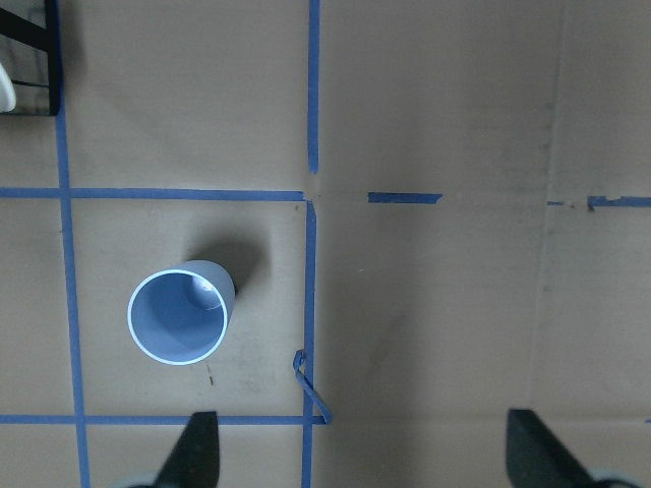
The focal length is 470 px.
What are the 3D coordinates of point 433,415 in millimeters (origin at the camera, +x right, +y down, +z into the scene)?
(112, 185, 506)

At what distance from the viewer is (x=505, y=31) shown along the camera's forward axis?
443 mm

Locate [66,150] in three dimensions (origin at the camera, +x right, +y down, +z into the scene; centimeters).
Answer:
(-25.2, -8.9, 44.9)

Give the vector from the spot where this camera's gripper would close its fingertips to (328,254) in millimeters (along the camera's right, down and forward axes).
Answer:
(-14, -47, 314)

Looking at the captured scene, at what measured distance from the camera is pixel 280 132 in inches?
17.83

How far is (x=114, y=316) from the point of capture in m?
0.478

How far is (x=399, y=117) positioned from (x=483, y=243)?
0.500 ft

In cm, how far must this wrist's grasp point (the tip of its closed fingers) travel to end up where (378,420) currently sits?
37.1

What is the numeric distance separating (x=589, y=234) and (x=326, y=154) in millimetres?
280

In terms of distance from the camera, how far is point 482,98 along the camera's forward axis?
453 millimetres

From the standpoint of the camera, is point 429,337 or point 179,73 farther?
point 429,337

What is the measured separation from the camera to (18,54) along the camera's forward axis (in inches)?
16.80

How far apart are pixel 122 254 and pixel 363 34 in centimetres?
31.7

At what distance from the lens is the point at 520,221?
1.555 feet

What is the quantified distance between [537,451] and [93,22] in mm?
485

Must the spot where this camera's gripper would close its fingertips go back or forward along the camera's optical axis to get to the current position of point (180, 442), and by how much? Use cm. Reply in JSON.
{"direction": "back", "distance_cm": 3.7}

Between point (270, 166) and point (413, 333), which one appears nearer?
point (270, 166)

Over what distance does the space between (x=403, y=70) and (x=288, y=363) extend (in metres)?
0.314

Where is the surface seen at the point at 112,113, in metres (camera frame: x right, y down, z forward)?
(-0.206, -0.123, 0.445)

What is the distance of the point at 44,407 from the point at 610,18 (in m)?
0.686

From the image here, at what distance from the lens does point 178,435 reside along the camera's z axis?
0.501 meters

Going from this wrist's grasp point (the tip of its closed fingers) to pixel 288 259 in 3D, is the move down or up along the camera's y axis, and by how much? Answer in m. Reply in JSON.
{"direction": "up", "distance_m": 0.042}

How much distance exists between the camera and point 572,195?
0.471 meters

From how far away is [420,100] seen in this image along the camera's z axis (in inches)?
17.79

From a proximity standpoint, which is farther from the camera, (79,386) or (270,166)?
(79,386)
